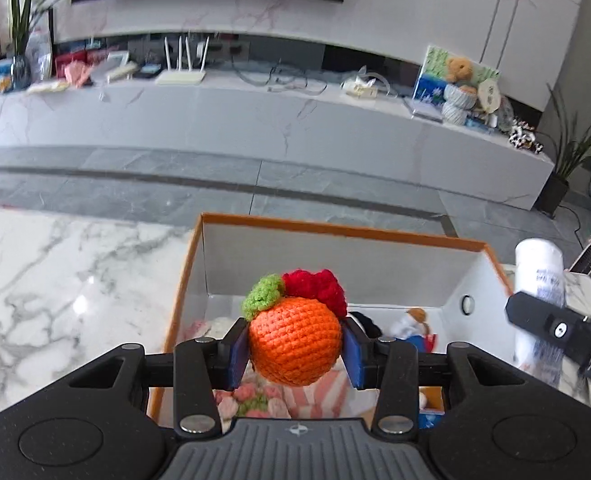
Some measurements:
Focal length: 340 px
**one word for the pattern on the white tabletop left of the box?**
marbled

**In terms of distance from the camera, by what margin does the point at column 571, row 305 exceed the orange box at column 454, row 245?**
The difference in camera distance, the point at column 571, row 305 minus the orange box at column 454, row 245, is 10.9 centimeters.

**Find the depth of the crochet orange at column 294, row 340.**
From the viewpoint of this photo, the crochet orange at column 294, row 340 is 12.2 centimeters away.

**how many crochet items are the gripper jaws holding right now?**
just one

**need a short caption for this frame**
Gripper holding a crochet fruit above an open box

